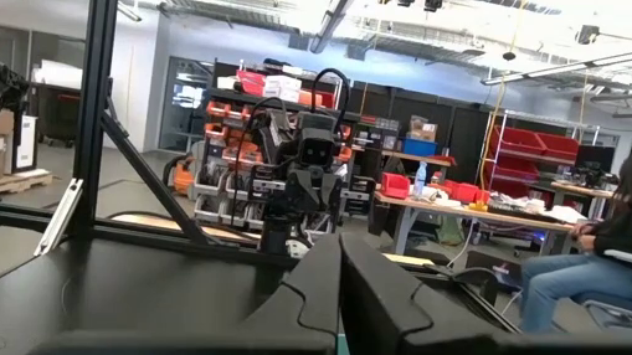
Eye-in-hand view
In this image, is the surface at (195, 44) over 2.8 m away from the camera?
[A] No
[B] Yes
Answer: [B] Yes
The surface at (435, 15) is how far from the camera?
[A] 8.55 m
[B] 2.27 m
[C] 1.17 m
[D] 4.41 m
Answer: [D] 4.41 m
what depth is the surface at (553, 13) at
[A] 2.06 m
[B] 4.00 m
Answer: [B] 4.00 m
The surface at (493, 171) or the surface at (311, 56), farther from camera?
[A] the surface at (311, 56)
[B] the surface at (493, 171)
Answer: [A] the surface at (311, 56)
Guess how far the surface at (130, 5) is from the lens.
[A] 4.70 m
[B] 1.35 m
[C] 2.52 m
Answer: [A] 4.70 m
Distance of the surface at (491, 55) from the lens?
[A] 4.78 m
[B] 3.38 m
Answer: [A] 4.78 m
